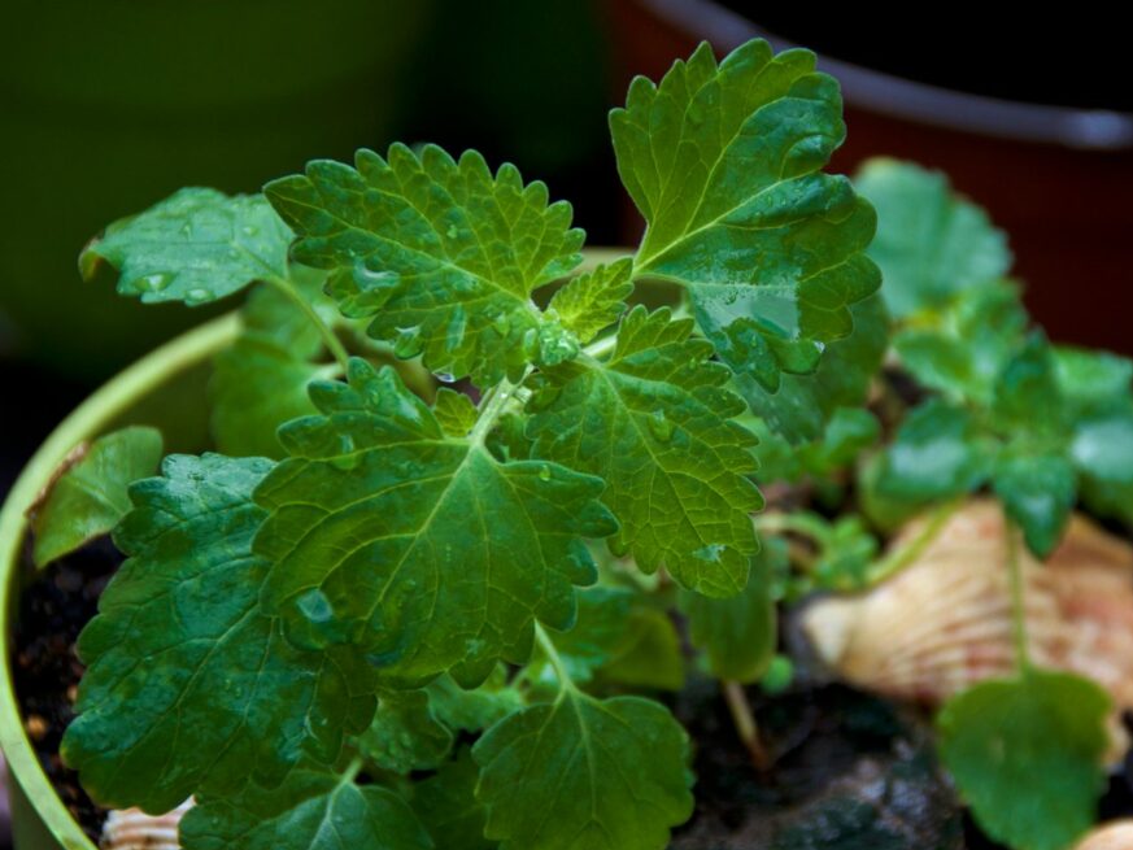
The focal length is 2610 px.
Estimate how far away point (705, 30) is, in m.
0.464
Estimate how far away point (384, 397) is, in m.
0.278
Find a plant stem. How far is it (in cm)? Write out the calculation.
Position in the image: (1016, 591)
Endpoints: (1007, 517), (1022, 672)
Size in pixels = √((1022 − 1007)² + (672 − 517)²) = 156 px
Actual size ≈ 2.2 cm
Depth = focal length × actual size ÷ size in pixels = 2610 × 2.2 ÷ 156 = 36.8 cm
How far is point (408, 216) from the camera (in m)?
0.287
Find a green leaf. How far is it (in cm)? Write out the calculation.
Position in the image: (419, 535)
Endpoints: (268, 479), (592, 583)
Size in pixels = √((592 − 268)² + (583 − 479)²) = 340 px
Actual size ≈ 3.6 cm
Depth = focal length × actual size ÷ size in pixels = 2610 × 3.6 ÷ 340 = 27.6 cm
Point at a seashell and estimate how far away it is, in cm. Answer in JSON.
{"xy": [976, 619], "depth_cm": 37.1}
